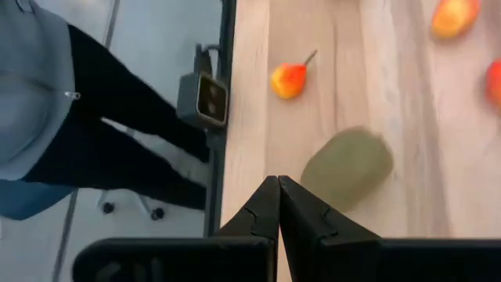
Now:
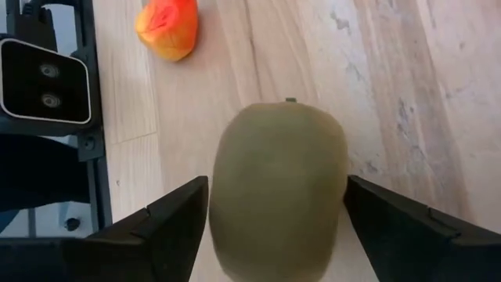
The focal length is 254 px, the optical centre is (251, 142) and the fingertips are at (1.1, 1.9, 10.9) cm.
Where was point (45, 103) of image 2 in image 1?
[209, 109]
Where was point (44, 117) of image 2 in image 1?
[209, 116]
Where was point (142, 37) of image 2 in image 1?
[275, 84]
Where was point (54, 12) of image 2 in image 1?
[211, 55]
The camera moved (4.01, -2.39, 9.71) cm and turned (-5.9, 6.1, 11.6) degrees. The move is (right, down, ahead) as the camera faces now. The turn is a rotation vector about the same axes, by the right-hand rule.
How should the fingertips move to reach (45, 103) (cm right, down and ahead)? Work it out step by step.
Match in image 1: (209, 109)
Lens distortion: small
Without the rotation = (209, 109) rotated by (5.9, -6.1, -11.6) degrees = (171, 93)
Shift in x = 171 − 45 = 126 px
Pixels from centre = 171 − 251 = -80 px
Depth = (focal length × move right − pixels from centre × move ahead) ÷ shift = (254 × 4.01 − (-80) × 9.71) ÷ 126 = (1018.54 − (-776.8)) ÷ 126 = 1795.34 ÷ 126 = 14.2 cm
Right of the camera ≈ -11.7 cm
Down from the camera ≈ -2.2 cm
From the fingertips = (right, down, depth) − fingertips = (-11.7, -2.2, 14.2) − (1.1, 1.9, 10.9) = (-12.8, -4.1, 3.3) cm
If I closed now, would that point be between the fingertips? no
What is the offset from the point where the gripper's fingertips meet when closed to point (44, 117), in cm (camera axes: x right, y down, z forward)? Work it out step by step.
Match in image 1: (209, 116)
Lens distortion: small
Without the rotation = (209, 116) rotated by (5.9, -6.1, -11.6) degrees = (173, 101)
Shift in x = 173 − 44 = 129 px
Pixels from centre = 173 − 251 = -78 px
Depth = (focal length × move right − pixels from centre × move ahead) ÷ shift = (254 × 4.01 − (-78) × 9.71) ÷ 129 = (1018.54 − (-757.38)) ÷ 129 = 1775.92 ÷ 129 = 13.8 cm
Right of the camera ≈ -11.5 cm
Down from the camera ≈ -1.4 cm
From the fingertips = (right, down, depth) − fingertips = (-11.5, -1.4, 13.8) − (1.1, 1.9, 10.9) = (-12.6, -3.3, 2.9) cm
If I closed now, would that point be between the fingertips? no
